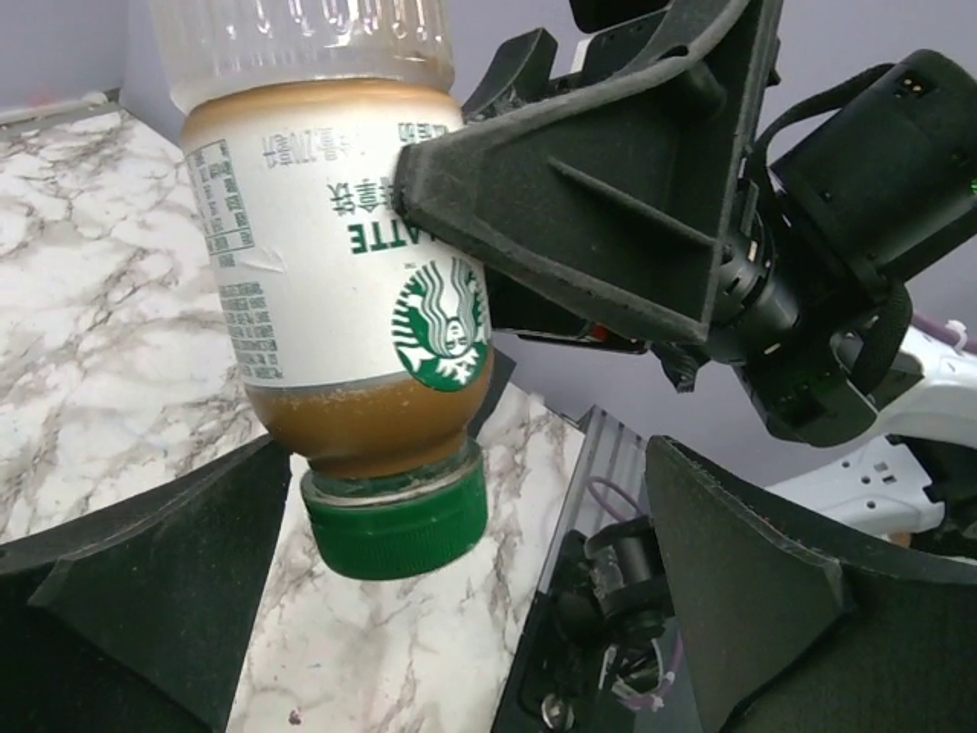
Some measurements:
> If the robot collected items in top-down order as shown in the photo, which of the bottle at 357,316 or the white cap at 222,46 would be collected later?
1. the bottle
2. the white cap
1. the bottle
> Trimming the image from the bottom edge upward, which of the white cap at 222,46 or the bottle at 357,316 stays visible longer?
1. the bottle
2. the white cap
2. the white cap
